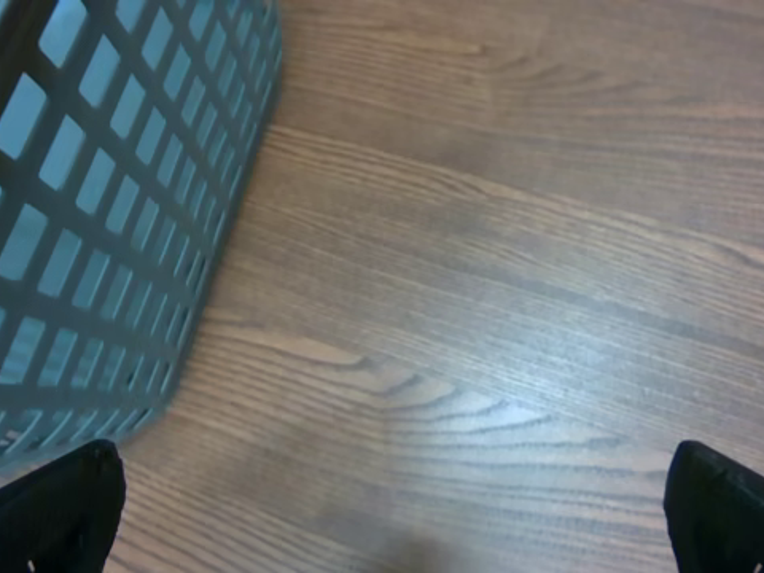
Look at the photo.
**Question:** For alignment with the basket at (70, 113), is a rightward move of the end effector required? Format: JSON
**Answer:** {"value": false}

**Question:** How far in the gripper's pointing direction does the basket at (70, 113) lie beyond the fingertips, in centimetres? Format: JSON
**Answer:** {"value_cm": 12.3}

